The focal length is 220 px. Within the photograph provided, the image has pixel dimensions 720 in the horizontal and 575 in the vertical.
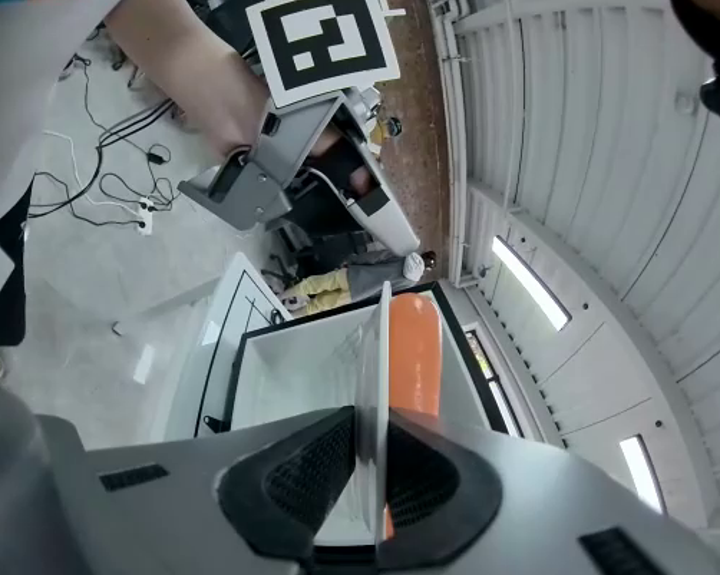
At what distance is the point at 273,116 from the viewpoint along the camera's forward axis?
0.340ft

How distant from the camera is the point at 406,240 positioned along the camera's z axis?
18.3 cm

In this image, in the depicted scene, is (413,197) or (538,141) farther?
(413,197)

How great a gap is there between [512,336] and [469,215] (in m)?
2.009

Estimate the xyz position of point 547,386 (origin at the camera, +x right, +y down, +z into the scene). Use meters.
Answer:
(2.427, 1.253, 2.092)

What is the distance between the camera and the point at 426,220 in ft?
10.731

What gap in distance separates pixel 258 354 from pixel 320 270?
2.128 m

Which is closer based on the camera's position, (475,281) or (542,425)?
(542,425)

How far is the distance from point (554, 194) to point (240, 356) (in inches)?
98.02

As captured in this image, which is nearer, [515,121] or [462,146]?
[515,121]

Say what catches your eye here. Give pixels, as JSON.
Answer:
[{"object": "plate", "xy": [373, 367]}, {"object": "carrot", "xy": [416, 353]}]

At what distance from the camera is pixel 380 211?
16.3 centimetres

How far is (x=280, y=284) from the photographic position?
8.197ft

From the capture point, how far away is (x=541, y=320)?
2099 mm

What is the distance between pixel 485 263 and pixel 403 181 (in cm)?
178.3

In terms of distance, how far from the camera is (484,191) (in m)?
2.408

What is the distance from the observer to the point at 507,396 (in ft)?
8.772

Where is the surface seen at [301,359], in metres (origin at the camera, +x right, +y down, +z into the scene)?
(-0.136, 0.166, 0.478)
